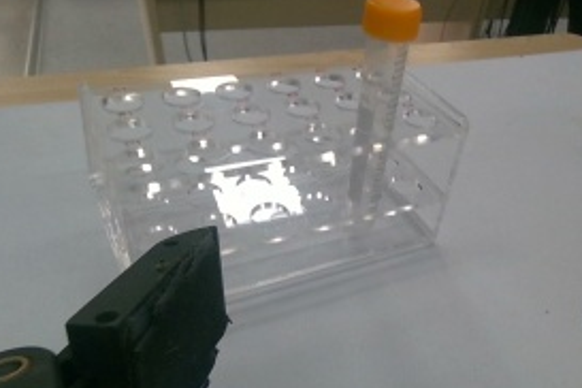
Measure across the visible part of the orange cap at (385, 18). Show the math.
Actual size ≈ 2.1 cm
Edges: (363, 18), (421, 18)
Apparent size = 421 - 363 = 58 px
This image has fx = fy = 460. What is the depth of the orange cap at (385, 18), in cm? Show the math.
Distance from the camera = focal length · actual size / apparent size = 460 · 2.1 / 58 = 16.7 cm
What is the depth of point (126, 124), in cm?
18.2
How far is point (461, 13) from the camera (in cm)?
169.7
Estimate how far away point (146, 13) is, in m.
1.35
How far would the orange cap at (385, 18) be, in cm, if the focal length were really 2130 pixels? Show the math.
Distance from the camera = focal length · actual size / apparent size = 2130 · 2.1 / 58 = 77.1 cm
